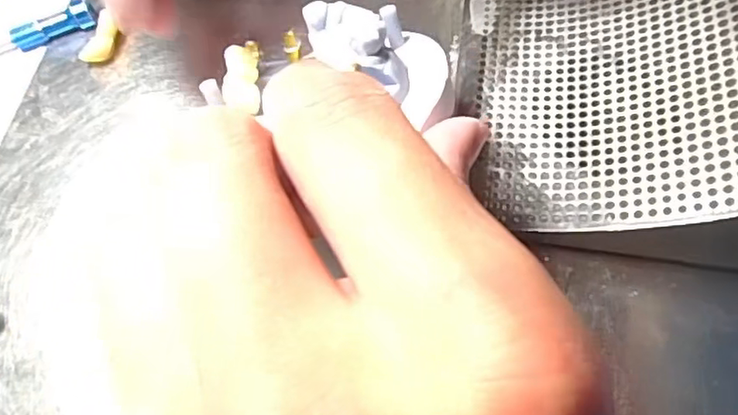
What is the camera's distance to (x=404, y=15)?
0.702 ft

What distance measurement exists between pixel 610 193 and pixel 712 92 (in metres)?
0.04

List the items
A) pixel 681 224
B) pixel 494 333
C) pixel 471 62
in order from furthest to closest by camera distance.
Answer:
pixel 471 62
pixel 681 224
pixel 494 333

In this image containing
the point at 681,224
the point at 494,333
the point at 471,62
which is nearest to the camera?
the point at 494,333

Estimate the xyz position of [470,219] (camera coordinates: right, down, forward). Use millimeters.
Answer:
(12, 2, 72)

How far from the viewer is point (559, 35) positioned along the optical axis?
19.4 centimetres

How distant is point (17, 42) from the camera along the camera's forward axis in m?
0.21

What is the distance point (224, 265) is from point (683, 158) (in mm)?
133

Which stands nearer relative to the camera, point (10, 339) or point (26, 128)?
point (10, 339)

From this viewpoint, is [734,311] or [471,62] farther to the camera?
[471,62]

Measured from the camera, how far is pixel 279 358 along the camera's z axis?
0.06 metres

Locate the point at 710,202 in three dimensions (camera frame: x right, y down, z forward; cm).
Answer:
(8.5, -0.1, 14.6)

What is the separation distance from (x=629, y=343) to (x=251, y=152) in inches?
4.85

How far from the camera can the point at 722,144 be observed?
0.495 feet

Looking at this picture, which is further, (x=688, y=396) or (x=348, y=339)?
(x=688, y=396)

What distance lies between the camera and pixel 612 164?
16.6 centimetres

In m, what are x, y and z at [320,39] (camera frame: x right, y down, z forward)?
(-0.013, -0.046, 0.163)

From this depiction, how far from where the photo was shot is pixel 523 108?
0.601 ft

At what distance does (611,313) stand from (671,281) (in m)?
0.02

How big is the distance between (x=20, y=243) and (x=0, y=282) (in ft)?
0.04

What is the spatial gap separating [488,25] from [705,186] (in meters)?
0.09

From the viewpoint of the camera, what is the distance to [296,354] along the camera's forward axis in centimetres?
6.4

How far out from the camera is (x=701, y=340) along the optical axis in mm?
158
